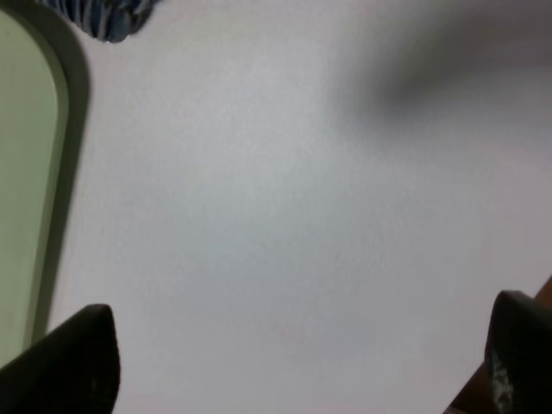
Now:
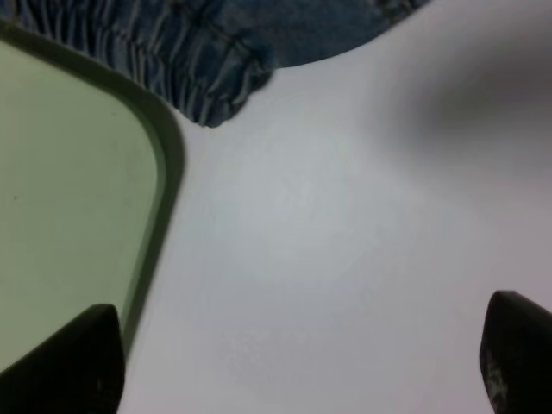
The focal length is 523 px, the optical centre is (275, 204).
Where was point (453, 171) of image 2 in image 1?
[372, 85]
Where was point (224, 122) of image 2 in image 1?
[128, 36]
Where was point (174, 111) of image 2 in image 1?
[72, 26]
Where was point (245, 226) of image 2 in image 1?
[161, 153]
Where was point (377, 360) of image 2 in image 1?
[303, 284]
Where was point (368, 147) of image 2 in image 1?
[285, 61]
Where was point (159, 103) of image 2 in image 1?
[55, 16]
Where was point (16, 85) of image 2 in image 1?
out of view
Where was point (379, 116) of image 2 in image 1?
[294, 26]
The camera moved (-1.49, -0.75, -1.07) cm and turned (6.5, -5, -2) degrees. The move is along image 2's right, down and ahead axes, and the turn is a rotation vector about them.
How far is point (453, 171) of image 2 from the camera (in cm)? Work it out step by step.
Same point in image 1: (372, 85)
Lens distortion: small
With the camera's turn undone = (372, 85) rotated by (-6.5, 5, 2) degrees = (421, 149)
Parallax in x = 421 − 453 = -32 px
Pixels from centre = 421 − 275 = 146 px
Depth = (focal length × move right − pixels from centre × move ahead) / parallax = (523 × (-1.49) − 146 × (-1.07)) / (-32) = (-779.27 − (-156.22)) / (-32) = -623.05 / (-32) = 19.5 cm
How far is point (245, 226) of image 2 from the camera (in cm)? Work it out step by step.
Same point in image 1: (161, 153)
Lens distortion: small
With the camera's turn undone = (161, 153) rotated by (-6.5, 5, 2) degrees = (209, 210)
Parallax in x = 209 − 245 = -36 px
Pixels from centre = 209 − 275 = -66 px
Depth = (focal length × move right − pixels from centre × move ahead) / parallax = (523 × (-1.49) − (-66) × (-1.07)) / (-36) = (-779.27 − 70.62) / (-36) = -849.89 / (-36) = 23.6 cm
